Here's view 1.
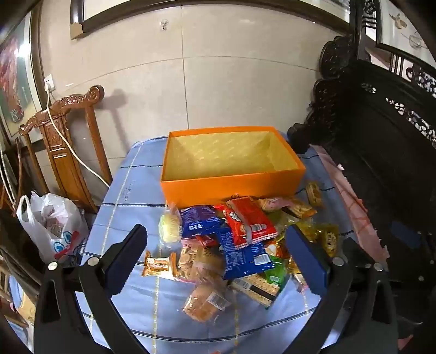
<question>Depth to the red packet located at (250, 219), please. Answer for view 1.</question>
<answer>approximately 30.1 cm</answer>
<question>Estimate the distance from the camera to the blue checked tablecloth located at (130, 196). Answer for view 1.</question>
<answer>approximately 44.1 cm</answer>
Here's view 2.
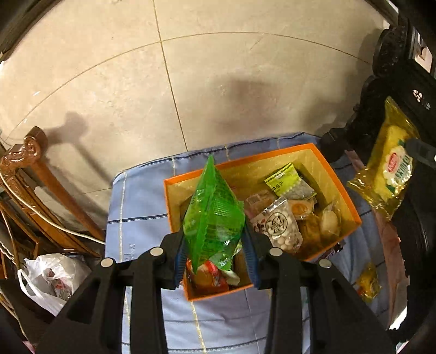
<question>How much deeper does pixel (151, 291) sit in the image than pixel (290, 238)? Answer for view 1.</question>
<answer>approximately 16.6 cm</answer>
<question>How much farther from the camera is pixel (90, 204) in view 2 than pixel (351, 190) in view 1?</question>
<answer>14.1 cm</answer>
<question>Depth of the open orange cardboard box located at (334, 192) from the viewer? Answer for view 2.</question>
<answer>approximately 28.6 cm</answer>
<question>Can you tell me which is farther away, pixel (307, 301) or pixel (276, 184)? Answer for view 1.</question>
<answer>pixel (276, 184)</answer>
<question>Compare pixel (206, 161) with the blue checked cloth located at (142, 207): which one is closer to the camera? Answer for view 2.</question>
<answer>the blue checked cloth located at (142, 207)</answer>
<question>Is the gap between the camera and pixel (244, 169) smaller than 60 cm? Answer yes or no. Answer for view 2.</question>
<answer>yes</answer>
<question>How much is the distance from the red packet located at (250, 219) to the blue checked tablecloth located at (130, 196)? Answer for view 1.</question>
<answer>approximately 34.3 cm</answer>
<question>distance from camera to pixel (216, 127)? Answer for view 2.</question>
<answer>approximately 39.3 cm</answer>
